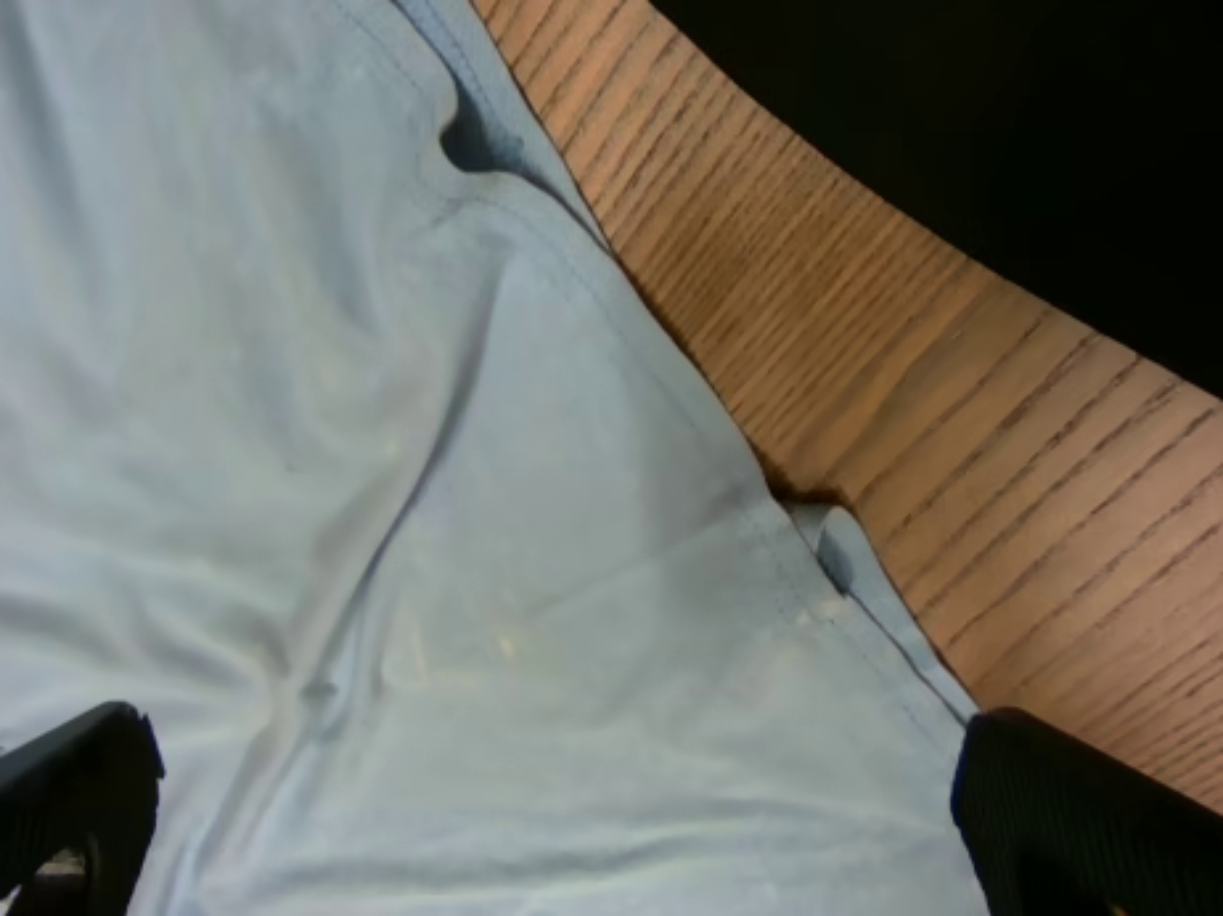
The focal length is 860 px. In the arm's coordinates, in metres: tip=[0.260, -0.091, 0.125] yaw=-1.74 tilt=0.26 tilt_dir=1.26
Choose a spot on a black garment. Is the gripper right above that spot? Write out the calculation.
Black garment: pixel (1131, 120)
Going straight down, the gripper lands at: (696, 379)
Error right in the picture ≈ 0.081 m
Error up in the picture ≈ 0.061 m
Picture right, in the arm's axes = (cos(yaw), sin(yaw)) = (cos(-1.74), sin(-1.74)) = (-0.168, -0.986)
Picture up, in the arm's axes = (-sin(yaw), cos(yaw)) = (0.986, -0.168)
Move = error right × picture right + error up × picture up = 0.081 × (-0.168, -0.986) + 0.061 × (0.986, -0.168) = (0.047, -0.090) m
New position = tip + move = (0.260, -0.091) + (0.047, -0.090) = (0.307, -0.181) m
Distance to move = √(0.047² + (-0.090)²) = 0.102 m
Lined up (within 0.02 m)? 0.102 ≥ 0.02, so no
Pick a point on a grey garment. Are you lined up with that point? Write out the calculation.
Grey garment: pixel (226, 430)
Going straight down, the gripper lands at: (696, 379)
Error right in the picture ≈ -0.139 m
Error up in the picture ≈ -0.029 m
Picture right, in the arm's axes = (cos(yaw), sin(yaw)) = (cos(-1.74), sin(-1.74)) = (-0.168, -0.986)
Picture up, in the arm's axes = (-sin(yaw), cos(yaw)) = (0.986, -0.168)
Move = error right × picture right + error up × picture up = -0.139 × (-0.168, -0.986) + (-0.029) × (0.986, -0.168) = (-0.005, 0.142) m
New position = tip + move = (0.260, -0.091) + (-0.005, 0.142) = (0.255, 0.051) m
Distance to move = √((-0.005)² + 0.142²) = 0.142 m
Lined up (within 0.02 m)? 0.142 ≥ 0.02, so no
